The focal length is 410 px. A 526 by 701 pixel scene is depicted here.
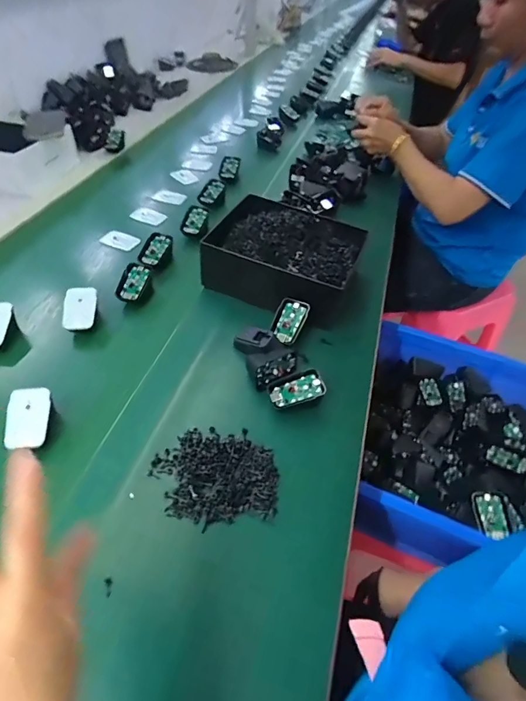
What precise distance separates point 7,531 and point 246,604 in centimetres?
30.7

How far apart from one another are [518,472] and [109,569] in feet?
2.15

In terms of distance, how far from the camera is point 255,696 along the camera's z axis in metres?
0.38

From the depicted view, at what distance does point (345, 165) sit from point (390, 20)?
193.3 cm

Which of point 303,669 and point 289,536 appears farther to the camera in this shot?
point 289,536

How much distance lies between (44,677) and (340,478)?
1.372ft

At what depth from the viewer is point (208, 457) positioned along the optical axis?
47.1cm

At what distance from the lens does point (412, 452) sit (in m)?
0.73

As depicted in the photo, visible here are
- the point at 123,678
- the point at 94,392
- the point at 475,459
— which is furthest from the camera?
the point at 475,459

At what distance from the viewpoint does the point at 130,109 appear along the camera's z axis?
128.1 centimetres

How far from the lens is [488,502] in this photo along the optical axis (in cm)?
61.1

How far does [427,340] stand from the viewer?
0.82 m

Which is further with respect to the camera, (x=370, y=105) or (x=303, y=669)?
(x=370, y=105)

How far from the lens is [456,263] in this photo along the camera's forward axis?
1008 millimetres

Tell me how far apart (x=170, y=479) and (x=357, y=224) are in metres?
0.69

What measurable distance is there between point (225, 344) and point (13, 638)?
44.2 centimetres

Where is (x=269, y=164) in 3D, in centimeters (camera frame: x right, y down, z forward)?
(1.7, -51.9, 113.8)

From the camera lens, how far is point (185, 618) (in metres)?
0.41

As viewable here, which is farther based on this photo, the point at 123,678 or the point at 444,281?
the point at 444,281

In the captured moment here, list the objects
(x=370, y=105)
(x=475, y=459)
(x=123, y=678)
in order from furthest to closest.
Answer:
1. (x=370, y=105)
2. (x=475, y=459)
3. (x=123, y=678)

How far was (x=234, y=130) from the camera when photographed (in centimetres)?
124.8

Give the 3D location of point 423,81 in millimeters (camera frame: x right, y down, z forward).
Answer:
(674, -1129, 1715)

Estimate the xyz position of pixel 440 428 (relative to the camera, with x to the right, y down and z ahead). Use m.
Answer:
(0.332, 0.147, 0.767)
